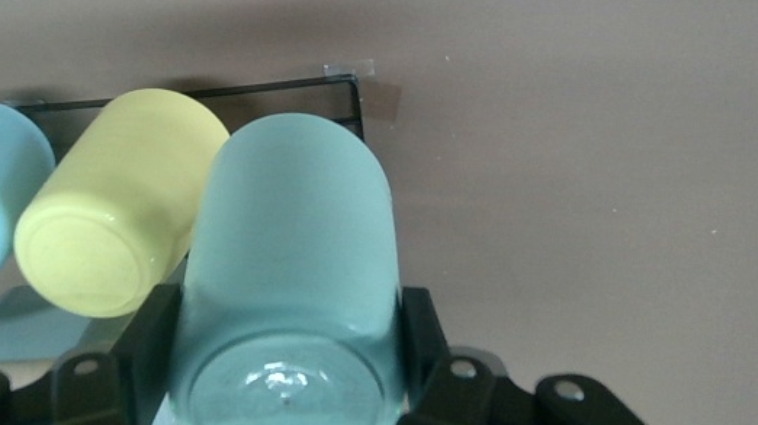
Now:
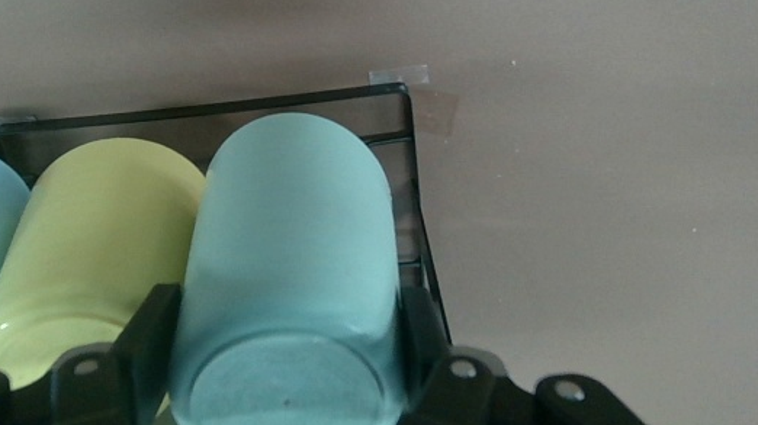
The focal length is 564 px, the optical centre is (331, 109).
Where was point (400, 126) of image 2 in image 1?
[350, 113]
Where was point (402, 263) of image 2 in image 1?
hidden
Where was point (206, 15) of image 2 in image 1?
[189, 15]
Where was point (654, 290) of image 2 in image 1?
[581, 266]
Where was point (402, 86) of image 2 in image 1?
[353, 77]
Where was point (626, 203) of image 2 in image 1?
[551, 185]
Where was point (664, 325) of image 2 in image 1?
[592, 299]
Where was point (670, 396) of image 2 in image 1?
[601, 367]
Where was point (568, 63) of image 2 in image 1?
[493, 60]
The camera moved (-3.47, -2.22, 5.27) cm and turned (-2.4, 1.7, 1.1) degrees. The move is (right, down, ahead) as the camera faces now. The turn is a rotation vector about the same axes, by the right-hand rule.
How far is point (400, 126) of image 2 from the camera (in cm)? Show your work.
In image 1: (350, 113)
Lens distortion: small
Corrected for the turn = (350, 113) rotated by (2.4, -1.7, -1.1) degrees = (333, 89)
Disparity in x = 333 - 400 = -67 px
Pixels from centre = 333 - 331 = 2 px
Depth = (focal length × move right - pixels from centre × move ahead) / disparity = (564 × (-3.47) - 2 × 5.27) / (-67) = (-1957.08 - 10.54) / (-67) = -1967.62 / (-67) = 29.4 cm
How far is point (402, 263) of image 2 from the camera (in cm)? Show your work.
In image 1: hidden, so can't triangulate
Depth ≈ 32.5 cm
